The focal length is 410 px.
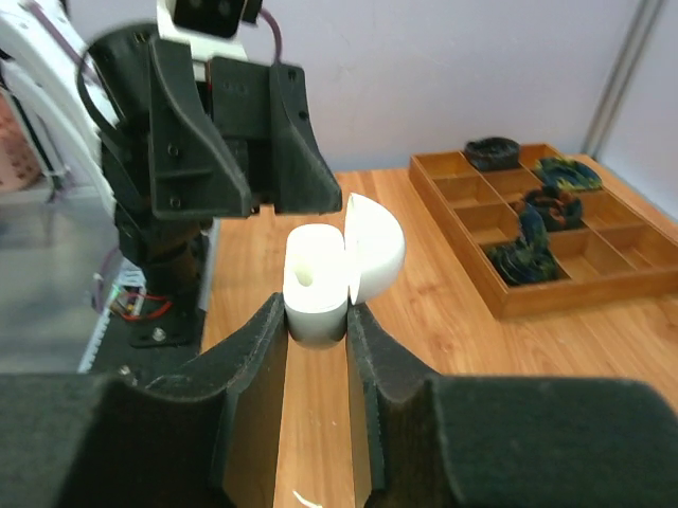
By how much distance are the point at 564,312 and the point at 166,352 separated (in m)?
0.471

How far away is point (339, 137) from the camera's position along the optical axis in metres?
0.765

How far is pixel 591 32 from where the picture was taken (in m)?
0.698

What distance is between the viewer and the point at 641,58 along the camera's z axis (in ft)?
2.319

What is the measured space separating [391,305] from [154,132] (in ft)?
1.188

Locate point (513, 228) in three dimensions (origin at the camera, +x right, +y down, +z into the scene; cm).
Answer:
(25.5, -3.3, 59.0)

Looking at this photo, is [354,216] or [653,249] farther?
[653,249]

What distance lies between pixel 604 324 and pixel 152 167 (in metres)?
0.513

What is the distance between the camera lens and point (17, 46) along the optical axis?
1.275 ft

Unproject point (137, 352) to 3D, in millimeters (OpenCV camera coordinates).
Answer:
(-222, 114, 458)

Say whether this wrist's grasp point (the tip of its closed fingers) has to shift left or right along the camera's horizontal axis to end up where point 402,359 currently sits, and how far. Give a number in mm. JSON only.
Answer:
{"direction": "right", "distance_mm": 21}

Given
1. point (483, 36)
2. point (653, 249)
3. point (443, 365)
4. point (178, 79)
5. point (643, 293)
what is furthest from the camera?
point (483, 36)

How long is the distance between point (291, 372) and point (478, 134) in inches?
23.42

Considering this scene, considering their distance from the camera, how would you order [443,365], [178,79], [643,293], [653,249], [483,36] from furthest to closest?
[483,36], [653,249], [643,293], [443,365], [178,79]

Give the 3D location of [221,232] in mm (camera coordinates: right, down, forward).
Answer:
(-177, -29, 639)

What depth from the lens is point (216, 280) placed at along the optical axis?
1.818 ft

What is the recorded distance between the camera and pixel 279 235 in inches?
24.75

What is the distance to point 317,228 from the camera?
0.152m

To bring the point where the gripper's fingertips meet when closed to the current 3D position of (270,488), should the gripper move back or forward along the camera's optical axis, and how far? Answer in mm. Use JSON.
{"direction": "back", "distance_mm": 44}

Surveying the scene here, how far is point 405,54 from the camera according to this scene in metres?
0.686

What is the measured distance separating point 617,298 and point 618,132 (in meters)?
0.437

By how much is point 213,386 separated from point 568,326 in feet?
1.683

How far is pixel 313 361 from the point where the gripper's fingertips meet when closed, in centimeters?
32.1

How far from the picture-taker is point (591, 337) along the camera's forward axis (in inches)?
18.57

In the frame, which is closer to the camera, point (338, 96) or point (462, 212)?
point (462, 212)

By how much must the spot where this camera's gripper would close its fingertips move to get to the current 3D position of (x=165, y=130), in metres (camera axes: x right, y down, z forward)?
(-0.087, -0.086, 0.076)

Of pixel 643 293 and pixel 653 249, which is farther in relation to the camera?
pixel 653 249
